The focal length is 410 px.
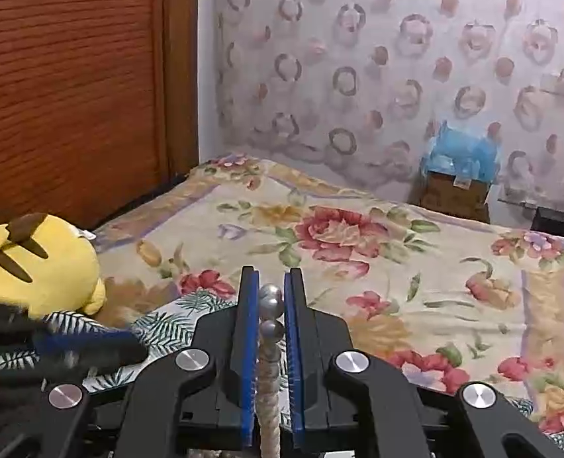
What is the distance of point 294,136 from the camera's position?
7.258 ft

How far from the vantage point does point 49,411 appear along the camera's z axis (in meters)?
0.06

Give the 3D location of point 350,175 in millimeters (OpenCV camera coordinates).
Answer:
(373, -286, 2186)

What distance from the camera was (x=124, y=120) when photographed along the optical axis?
1165 millimetres

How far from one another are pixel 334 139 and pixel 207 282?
1.38 m

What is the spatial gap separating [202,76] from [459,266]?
1.80 metres

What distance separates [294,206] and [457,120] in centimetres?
106.4

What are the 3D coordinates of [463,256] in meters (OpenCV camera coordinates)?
(0.532, 0.091, 1.115)

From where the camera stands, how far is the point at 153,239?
103.7 centimetres

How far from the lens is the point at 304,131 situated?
2173mm

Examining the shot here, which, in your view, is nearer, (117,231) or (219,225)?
(117,231)

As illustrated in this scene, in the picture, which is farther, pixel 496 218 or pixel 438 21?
pixel 496 218

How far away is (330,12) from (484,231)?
1303 mm

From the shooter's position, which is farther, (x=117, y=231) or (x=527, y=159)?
(x=527, y=159)

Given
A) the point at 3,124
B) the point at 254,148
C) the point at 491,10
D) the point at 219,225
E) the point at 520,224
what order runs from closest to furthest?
the point at 3,124, the point at 219,225, the point at 491,10, the point at 520,224, the point at 254,148

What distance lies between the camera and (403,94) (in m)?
1.87

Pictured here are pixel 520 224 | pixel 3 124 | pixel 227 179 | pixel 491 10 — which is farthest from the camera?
pixel 520 224

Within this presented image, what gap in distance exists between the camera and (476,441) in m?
0.06

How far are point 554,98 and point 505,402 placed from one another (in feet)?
6.63

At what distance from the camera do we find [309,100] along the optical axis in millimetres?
2083

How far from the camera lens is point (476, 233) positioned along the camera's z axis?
1.21 metres

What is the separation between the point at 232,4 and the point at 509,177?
1.73 m

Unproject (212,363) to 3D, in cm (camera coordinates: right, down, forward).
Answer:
(-1.4, 2.8, 8.1)
